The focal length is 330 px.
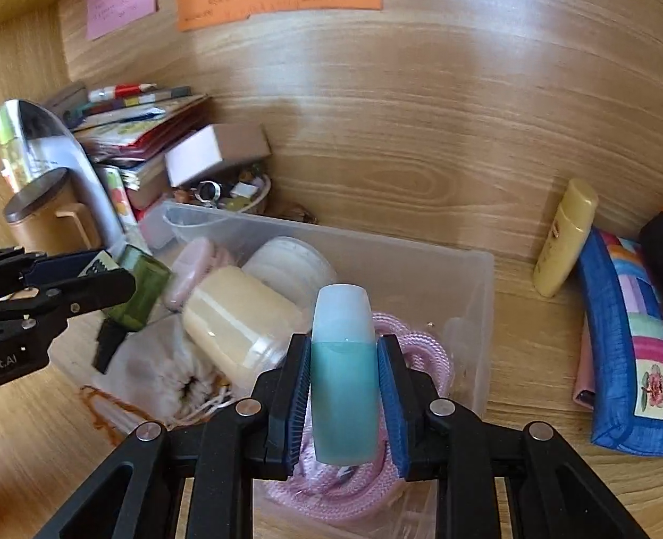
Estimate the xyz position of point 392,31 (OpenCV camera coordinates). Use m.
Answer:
(0.046, -0.184, 0.203)

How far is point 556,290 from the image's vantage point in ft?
0.78

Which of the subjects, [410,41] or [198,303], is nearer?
[198,303]

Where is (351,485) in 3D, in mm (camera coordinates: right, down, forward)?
(9, 105, 134)

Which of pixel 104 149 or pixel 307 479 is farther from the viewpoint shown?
pixel 104 149

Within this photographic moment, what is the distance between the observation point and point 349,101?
0.26m

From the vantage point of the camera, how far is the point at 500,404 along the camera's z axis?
0.608 feet

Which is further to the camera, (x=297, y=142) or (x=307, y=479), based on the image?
(x=297, y=142)

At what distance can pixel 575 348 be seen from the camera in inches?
8.14

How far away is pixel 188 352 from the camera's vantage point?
0.570 feet

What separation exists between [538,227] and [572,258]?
0.199ft

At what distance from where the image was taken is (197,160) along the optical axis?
257 millimetres

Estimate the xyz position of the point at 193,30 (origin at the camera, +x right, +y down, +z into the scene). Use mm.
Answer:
(-141, -239, 245)

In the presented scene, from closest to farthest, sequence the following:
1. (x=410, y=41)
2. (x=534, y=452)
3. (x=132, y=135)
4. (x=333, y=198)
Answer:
(x=534, y=452) < (x=410, y=41) < (x=132, y=135) < (x=333, y=198)

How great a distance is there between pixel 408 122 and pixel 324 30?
0.350 feet

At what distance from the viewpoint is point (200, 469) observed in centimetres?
5.5

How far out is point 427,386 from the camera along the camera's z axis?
8.9 cm

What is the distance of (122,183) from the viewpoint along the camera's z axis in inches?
10.05

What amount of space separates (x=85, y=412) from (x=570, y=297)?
16.72 inches

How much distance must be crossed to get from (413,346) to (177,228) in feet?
0.72

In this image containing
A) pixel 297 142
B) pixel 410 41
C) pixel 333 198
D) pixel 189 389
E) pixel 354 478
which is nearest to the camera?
pixel 354 478

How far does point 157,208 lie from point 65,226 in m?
0.12
